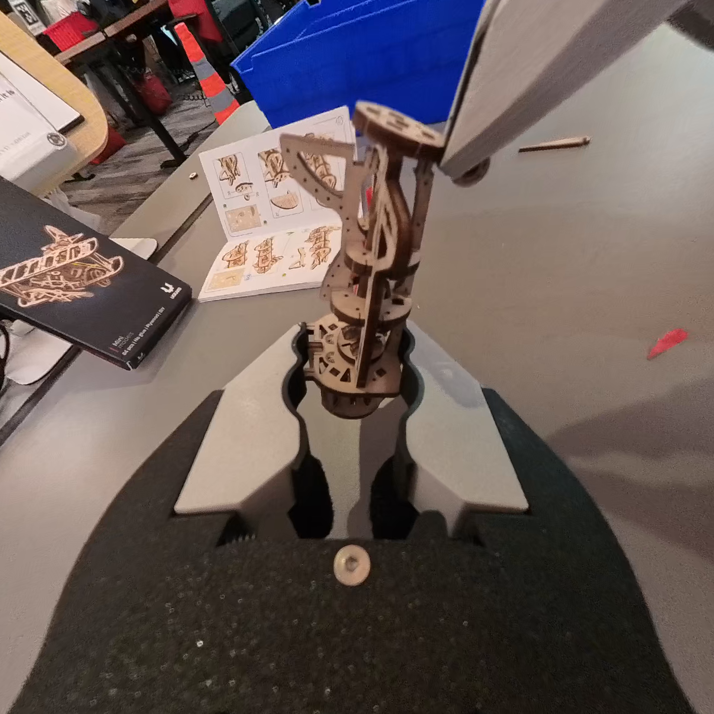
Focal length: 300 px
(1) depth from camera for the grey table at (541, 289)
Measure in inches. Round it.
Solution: 8
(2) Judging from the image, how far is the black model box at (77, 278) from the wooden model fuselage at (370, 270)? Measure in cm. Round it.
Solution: 29
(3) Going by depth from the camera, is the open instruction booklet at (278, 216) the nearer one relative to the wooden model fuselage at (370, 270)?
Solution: no
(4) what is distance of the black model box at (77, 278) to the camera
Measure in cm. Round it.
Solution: 25
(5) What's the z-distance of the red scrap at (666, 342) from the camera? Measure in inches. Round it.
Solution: 6
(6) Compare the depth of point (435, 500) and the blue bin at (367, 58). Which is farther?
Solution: blue bin at (367, 58)
